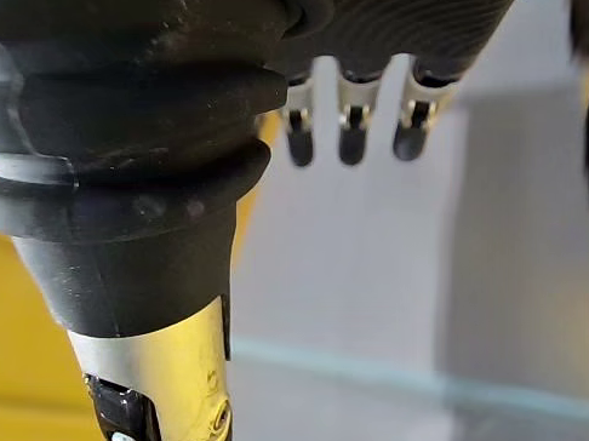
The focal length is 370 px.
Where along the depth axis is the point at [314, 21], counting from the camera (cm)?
6.6 centimetres.
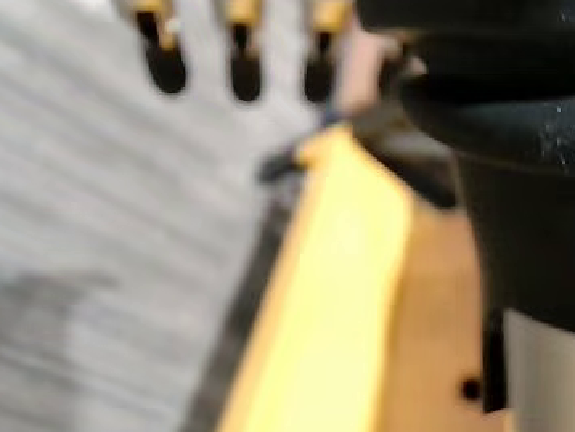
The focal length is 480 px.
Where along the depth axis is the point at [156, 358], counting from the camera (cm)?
64.4 centimetres.
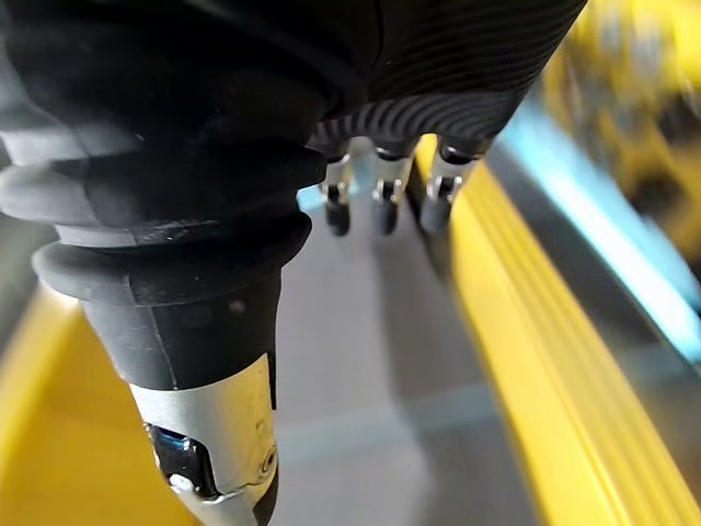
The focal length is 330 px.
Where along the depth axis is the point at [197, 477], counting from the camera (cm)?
10.0 centimetres.
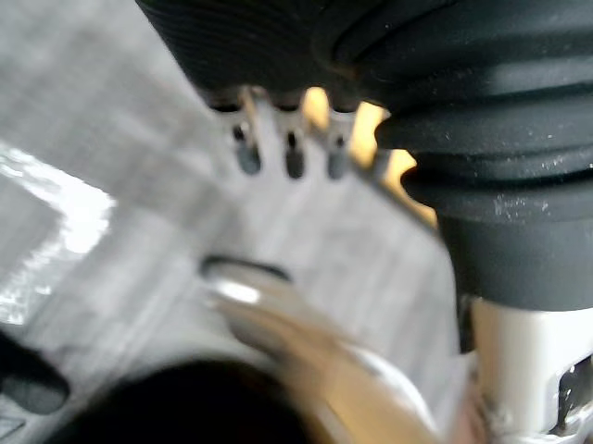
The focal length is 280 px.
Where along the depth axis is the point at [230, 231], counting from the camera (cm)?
60.7 centimetres.
